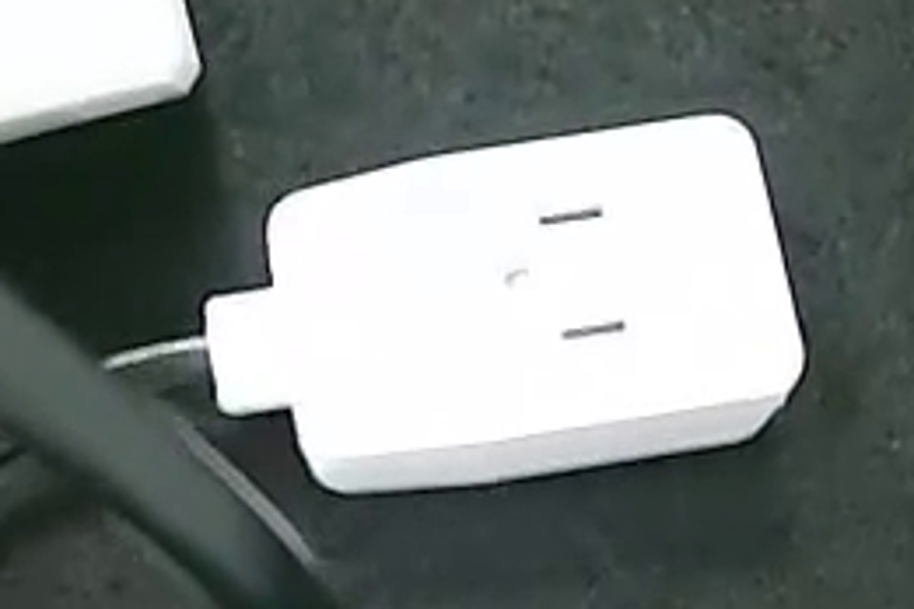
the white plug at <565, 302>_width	0.032 m
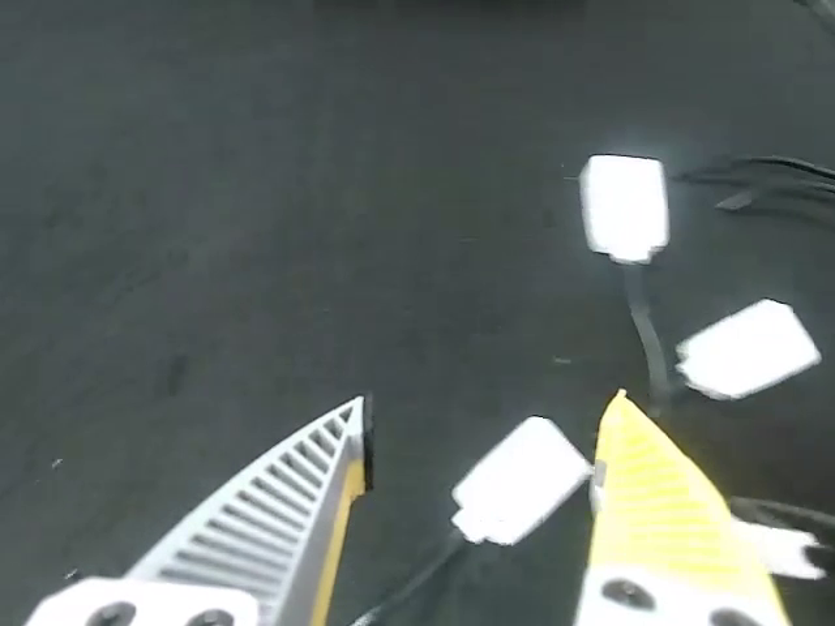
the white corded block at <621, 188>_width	0.045 m
